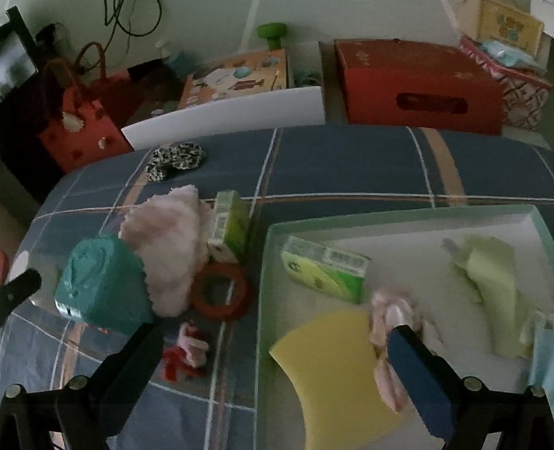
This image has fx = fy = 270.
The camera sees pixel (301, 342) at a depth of 6.8 inches.
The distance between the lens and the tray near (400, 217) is 8.9 inches.
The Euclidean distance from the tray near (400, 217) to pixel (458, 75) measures 15.1 inches.
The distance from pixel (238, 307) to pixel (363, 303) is 4.2 inches.
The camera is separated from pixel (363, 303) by 8.3 inches.
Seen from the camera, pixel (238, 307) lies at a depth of 8.8 inches.
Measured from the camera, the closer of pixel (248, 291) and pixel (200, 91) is pixel (248, 291).
